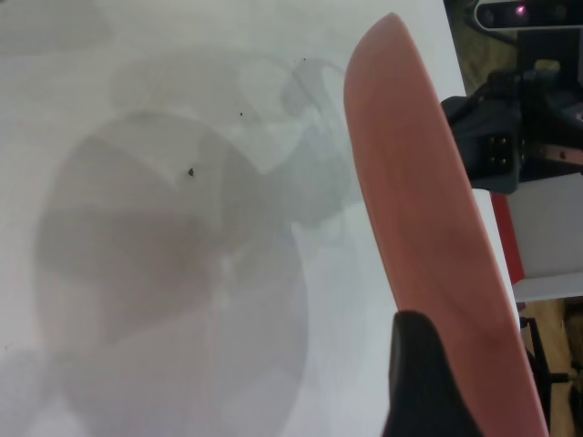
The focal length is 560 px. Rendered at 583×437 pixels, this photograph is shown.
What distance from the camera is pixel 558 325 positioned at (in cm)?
356.9

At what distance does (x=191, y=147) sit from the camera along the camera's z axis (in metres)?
0.327

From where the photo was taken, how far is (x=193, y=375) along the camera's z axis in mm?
298

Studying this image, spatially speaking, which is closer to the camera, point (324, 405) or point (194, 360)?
point (194, 360)

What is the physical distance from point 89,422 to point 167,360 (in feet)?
0.159

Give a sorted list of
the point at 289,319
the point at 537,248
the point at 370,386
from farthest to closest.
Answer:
1. the point at 537,248
2. the point at 370,386
3. the point at 289,319

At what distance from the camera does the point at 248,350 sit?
332mm

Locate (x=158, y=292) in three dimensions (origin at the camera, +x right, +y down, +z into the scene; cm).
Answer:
(-7.2, 3.5, 29.1)

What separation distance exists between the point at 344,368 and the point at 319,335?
0.036 m

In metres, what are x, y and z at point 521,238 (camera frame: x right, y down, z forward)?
(0.589, 0.034, 1.480)

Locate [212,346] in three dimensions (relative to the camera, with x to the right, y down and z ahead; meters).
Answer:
(-0.047, 0.068, 0.312)

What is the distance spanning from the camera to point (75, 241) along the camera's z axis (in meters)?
0.261

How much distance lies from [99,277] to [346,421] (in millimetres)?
212

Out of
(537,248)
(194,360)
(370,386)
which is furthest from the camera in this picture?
(537,248)

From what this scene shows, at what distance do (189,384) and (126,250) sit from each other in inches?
3.07

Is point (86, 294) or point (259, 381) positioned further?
point (259, 381)

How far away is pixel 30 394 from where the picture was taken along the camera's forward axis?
23.4 cm

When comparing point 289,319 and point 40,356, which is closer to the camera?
point 40,356

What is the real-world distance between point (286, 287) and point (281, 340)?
3.5 cm

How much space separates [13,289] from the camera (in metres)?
0.236

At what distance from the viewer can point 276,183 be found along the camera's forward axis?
1.248 feet

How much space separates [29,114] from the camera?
255mm

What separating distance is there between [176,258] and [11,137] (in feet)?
0.327
